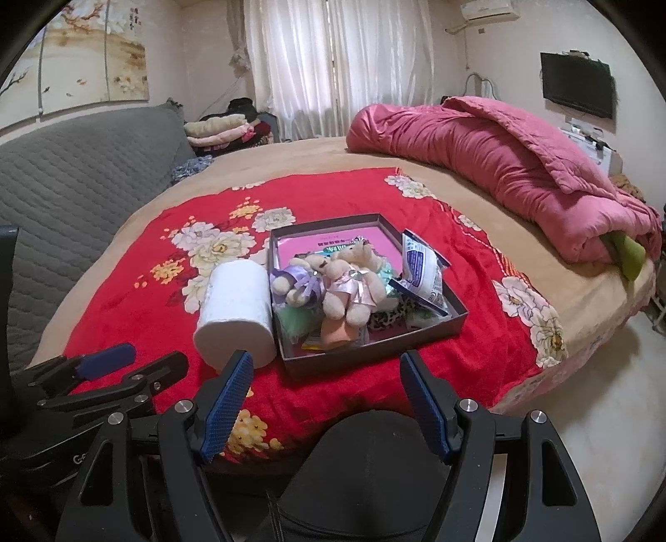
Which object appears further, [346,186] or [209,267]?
[346,186]

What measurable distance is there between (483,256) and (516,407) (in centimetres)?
27.5

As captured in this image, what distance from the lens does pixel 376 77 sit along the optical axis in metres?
2.21

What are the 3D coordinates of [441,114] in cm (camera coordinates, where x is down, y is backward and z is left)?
(-76.8, -88.6, -50.5)

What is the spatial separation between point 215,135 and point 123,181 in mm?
1085

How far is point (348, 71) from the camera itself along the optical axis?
212.7cm

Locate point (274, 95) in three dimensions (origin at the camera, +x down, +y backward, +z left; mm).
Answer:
(-2058, -2182, 583)

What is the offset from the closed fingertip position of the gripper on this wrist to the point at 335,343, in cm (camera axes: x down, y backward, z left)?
(2.0, -11.9, -0.5)

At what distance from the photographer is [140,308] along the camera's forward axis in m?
0.38

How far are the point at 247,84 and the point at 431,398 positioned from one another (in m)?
3.18

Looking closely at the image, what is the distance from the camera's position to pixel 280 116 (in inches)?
92.93

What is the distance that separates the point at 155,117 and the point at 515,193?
1.91 m

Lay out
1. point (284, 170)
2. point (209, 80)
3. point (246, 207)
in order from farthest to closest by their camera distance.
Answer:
point (209, 80), point (284, 170), point (246, 207)

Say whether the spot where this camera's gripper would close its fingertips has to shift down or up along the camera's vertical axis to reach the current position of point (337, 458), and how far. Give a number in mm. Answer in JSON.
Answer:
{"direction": "down", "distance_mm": 115}

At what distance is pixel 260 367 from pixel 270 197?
1.841ft

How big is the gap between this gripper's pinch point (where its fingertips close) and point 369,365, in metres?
0.16

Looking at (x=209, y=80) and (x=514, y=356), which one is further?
(x=209, y=80)

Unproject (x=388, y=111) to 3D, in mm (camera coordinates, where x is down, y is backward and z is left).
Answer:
(-852, -1030, -296)

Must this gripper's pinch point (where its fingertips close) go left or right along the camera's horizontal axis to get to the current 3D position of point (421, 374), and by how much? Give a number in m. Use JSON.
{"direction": "right", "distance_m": 0.036}

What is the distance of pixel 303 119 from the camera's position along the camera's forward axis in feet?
8.07

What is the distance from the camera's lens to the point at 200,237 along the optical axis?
59.0cm

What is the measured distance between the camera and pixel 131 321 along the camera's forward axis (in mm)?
355

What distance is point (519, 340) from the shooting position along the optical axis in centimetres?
28.5

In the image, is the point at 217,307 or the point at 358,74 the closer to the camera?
the point at 217,307

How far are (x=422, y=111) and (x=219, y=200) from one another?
1.03m

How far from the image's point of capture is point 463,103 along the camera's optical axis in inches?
25.60

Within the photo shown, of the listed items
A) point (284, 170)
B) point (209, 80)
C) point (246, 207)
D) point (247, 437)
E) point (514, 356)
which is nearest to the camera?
point (247, 437)
